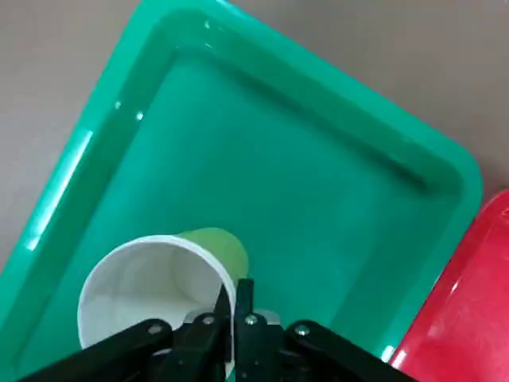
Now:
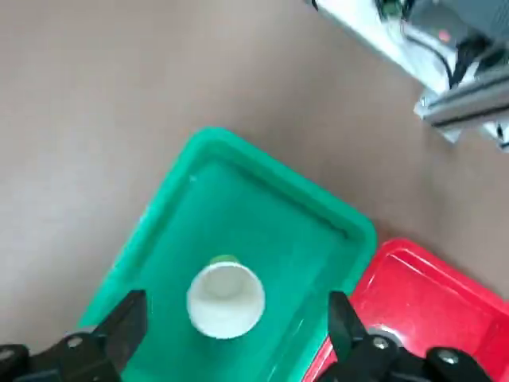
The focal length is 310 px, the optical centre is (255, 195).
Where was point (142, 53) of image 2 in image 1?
out of view
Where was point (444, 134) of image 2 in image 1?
out of view
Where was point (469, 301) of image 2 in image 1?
out of view
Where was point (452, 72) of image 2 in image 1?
out of view
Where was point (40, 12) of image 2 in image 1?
out of view
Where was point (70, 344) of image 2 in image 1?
on the gripper
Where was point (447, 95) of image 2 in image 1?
out of view
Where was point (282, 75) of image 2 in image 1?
out of view
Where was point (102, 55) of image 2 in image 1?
out of view
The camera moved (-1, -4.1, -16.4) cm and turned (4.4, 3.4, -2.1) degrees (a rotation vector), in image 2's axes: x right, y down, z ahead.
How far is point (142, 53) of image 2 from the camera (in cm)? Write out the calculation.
Same point in image 1: out of view, so can't triangulate
Depth by eye ≈ 37.1 cm
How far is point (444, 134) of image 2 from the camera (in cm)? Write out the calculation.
Same point in image 1: out of view, so can't triangulate
Depth by eye ≈ 42.2 cm
